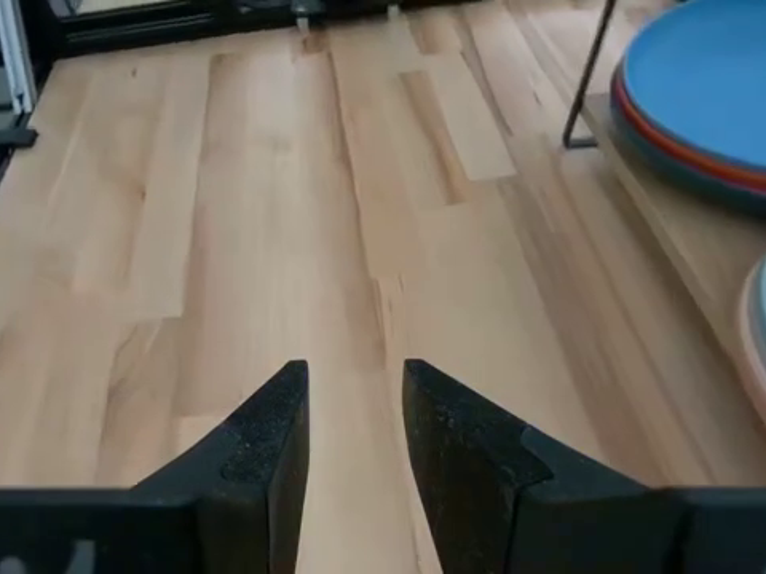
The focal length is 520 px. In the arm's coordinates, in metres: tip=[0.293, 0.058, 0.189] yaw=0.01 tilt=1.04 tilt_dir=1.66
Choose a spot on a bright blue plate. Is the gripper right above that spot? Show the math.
Bright blue plate: at (725, 61)
Going straight down, the gripper lands at: (383, 569)
Error right in the picture: about 0.267 m
Error up in the picture: about 0.302 m
Picture right, in the arm's axes = (cos(yaw), sin(yaw)) = (cos(0.01), sin(0.01)) = (1.000, 0.010)
Picture up, in the arm's axes = (-sin(yaw), cos(yaw)) = (-0.010, 1.000)
Move = error right * picture right + error up * picture up = 0.267 * (1.000, 0.010) + 0.302 * (-0.010, 1.000) = (0.264, 0.305) m
New position = tip + move = (0.293, 0.058) + (0.264, 0.305) = (0.557, 0.363) m
Length of the move = sqrt(0.264^2 + 0.305^2) = 0.403 m
Lined up (within 0.02 m)? 0.403 >= 0.02, so no
